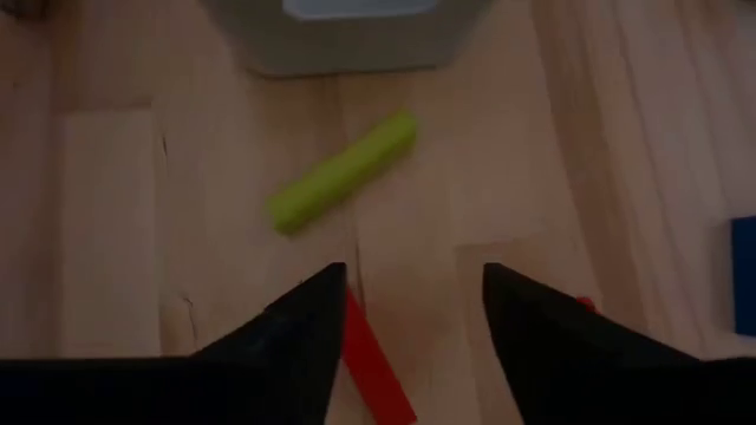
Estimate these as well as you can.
Reading the photo as a north-up map, which of the green bar near (344, 171) or the small red bar near (376, 365) would you reach first when walking in from its northern edge? the green bar
With a dark bar growing down from the image's top, would the small red bar near (376, 365) stay uncovered longer than the green bar near (344, 171)? yes
